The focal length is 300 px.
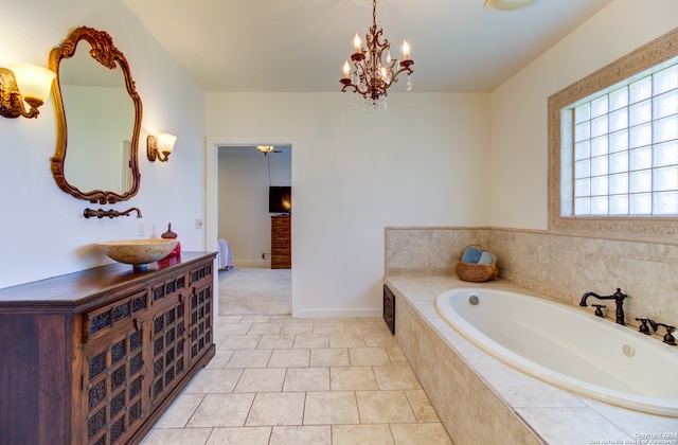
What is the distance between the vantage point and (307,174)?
134 inches

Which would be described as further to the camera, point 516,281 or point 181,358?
point 516,281

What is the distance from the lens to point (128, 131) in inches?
79.4

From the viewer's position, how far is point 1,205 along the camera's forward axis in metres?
1.24

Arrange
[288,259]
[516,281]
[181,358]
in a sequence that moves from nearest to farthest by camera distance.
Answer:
[181,358], [516,281], [288,259]

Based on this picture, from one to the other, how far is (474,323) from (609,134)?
1786 millimetres

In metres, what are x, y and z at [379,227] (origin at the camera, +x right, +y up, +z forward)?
(0.48, -0.06, 3.47)

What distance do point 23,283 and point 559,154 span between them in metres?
3.54

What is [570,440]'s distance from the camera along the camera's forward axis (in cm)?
94

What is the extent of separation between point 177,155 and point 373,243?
7.26 feet

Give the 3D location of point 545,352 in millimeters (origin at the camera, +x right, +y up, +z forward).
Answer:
(1510, -951, 2172)

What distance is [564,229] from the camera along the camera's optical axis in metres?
2.41

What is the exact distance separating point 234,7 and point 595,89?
8.48 feet

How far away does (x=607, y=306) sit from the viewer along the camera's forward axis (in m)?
2.02

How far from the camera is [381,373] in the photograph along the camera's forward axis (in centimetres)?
226

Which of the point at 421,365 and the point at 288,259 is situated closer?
the point at 421,365

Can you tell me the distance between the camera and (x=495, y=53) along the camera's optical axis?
8.57 feet

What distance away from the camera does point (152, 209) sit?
2309mm

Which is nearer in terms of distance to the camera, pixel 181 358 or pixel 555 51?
pixel 181 358

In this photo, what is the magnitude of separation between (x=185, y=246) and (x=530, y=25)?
11.3ft

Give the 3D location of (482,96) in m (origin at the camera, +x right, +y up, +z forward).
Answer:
(1.68, 1.47, 3.47)

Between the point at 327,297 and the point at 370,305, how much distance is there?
51 cm

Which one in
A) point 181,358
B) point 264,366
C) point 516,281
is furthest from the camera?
point 516,281
